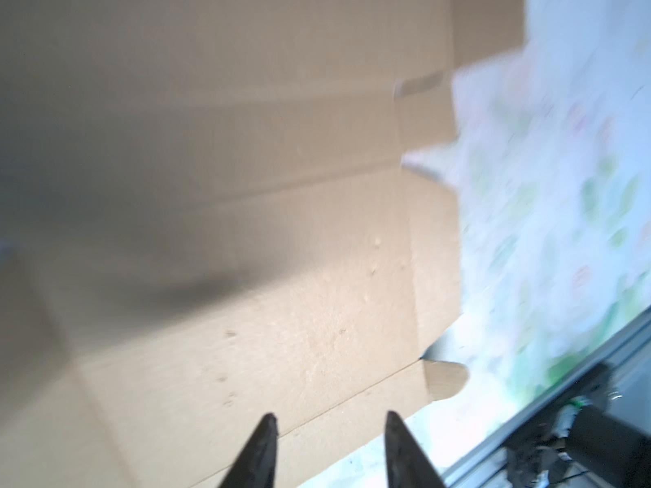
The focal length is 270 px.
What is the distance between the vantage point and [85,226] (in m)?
0.12

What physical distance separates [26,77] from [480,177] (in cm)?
25.9

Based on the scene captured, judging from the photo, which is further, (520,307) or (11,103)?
(520,307)

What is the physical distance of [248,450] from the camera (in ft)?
0.24

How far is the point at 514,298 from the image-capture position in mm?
254

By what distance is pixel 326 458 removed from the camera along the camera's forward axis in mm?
183

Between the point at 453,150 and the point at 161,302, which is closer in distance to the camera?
the point at 161,302

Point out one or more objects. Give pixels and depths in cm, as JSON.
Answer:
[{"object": "cardboard", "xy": [244, 296], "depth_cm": 15.1}]

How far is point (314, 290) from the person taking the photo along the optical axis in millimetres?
167

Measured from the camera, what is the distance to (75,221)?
0.12 m

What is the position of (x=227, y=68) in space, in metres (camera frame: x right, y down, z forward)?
(-0.047, -0.078, 0.139)

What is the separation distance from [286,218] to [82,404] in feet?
0.42

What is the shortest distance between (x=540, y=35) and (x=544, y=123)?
2.41 inches

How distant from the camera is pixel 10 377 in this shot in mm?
114

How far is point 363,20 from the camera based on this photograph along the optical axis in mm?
165

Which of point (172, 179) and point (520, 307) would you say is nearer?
point (172, 179)

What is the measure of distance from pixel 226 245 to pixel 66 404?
0.10 m

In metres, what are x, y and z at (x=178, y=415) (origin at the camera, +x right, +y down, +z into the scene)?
(-0.079, 0.086, 0.142)
